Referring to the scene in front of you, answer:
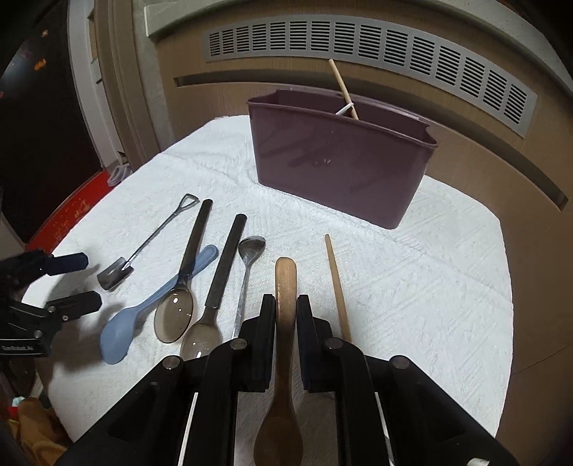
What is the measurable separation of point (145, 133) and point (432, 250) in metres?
0.68

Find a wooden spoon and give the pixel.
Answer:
[285, 287]

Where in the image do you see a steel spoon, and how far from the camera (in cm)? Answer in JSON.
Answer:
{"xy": [247, 272], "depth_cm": 18.6}

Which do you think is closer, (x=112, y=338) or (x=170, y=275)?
(x=112, y=338)

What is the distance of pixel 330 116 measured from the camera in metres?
0.16

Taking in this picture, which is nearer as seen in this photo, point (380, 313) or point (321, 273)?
point (380, 313)

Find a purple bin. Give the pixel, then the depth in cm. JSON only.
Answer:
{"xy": [340, 161], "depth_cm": 18.9}

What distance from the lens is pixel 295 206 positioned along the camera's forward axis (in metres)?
0.24

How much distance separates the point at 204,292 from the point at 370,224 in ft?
0.58

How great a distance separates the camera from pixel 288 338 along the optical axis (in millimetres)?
112

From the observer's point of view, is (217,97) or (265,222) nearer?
(265,222)

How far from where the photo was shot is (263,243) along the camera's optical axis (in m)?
0.20

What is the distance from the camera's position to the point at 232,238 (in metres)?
0.21

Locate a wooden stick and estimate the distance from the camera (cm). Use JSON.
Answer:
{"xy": [337, 287], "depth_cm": 17.5}

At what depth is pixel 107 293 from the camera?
0.549 ft

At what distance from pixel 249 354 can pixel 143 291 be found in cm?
15.2

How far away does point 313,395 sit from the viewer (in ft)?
0.41

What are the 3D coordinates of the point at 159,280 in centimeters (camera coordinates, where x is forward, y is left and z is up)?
(18.1, 11.7, -3.5)

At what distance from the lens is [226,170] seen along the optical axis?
0.29 meters

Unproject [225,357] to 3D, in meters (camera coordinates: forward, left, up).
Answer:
(0.070, 0.021, -0.041)

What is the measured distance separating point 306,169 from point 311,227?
0.195ft
